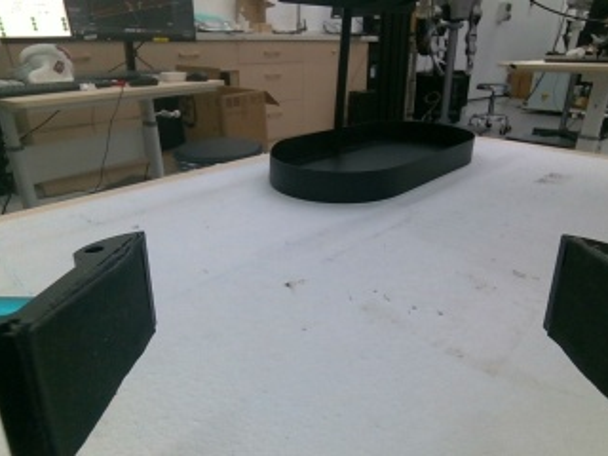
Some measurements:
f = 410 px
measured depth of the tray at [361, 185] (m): 0.372
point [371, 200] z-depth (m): 0.380
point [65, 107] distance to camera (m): 1.277
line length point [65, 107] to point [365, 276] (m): 1.343
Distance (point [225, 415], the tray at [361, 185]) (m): 0.251
